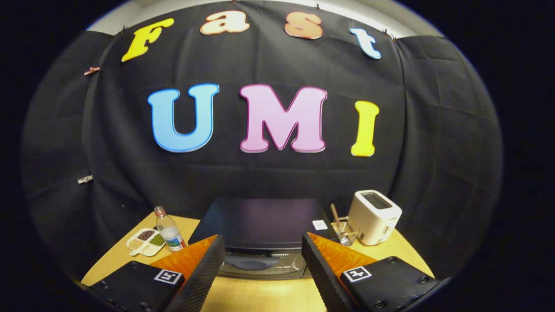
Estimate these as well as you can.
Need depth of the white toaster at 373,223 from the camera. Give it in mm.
Looks like 448 millimeters.
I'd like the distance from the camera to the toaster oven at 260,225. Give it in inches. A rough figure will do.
Maybe 14 inches.
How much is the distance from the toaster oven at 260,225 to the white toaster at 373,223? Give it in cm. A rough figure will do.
Around 38 centimeters.
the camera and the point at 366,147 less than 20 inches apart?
no
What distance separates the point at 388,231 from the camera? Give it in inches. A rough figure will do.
It's about 17 inches away.
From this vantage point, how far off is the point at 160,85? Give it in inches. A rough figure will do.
Somewhere near 21 inches.
